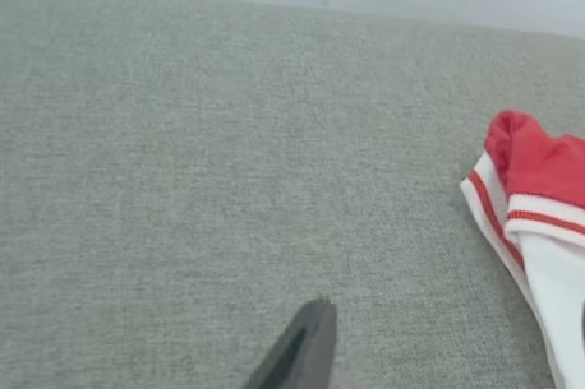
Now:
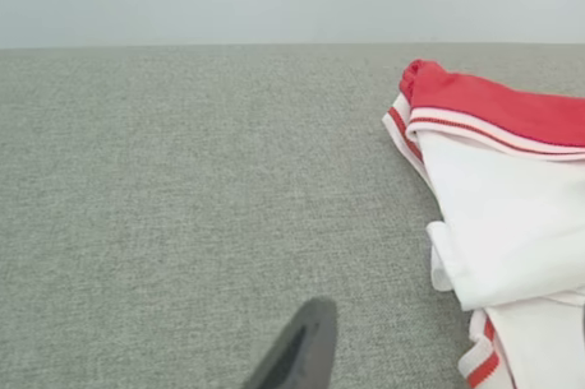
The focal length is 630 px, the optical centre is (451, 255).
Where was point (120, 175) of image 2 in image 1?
[124, 242]
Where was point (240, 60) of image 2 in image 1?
[265, 44]
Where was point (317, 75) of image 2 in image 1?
[364, 82]
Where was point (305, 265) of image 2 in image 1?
out of view
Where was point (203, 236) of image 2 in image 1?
[244, 363]
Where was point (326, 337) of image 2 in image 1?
on the gripper
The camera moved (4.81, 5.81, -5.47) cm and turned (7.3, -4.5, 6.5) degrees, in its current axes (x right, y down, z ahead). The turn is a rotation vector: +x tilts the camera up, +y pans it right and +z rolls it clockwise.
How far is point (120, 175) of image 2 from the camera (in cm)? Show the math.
Same point in image 1: (124, 242)
Lens distortion: small
Without the rotation = (124, 242) rotated by (-7.3, 4.5, -6.5) degrees = (187, 355)
Shift in y = 355 - 175 = 180 px
Pixels from centre = 355 - 255 = 100 px
Depth = (focal length * move down - pixels from centre * move ahead) / shift = (630 * 5.81 - 100 * (-5.47)) / 180 = (3660.3 - (-547)) / 180 = 4207.3 / 180 = 23.4 cm
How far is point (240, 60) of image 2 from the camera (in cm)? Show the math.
Same point in image 1: (265, 44)
Lens distortion: small
Without the rotation = (265, 44) rotated by (-7.3, 4.5, -6.5) degrees = (306, 152)
Shift in y = 152 - 60 = 92 px
Pixels from centre = 152 - 255 = -103 px
Depth = (focal length * move down - pixels from centre * move ahead) / shift = (630 * 5.81 - (-103) * (-5.47)) / 92 = (3660.3 - 563.41) / 92 = 3096.89 / 92 = 33.7 cm
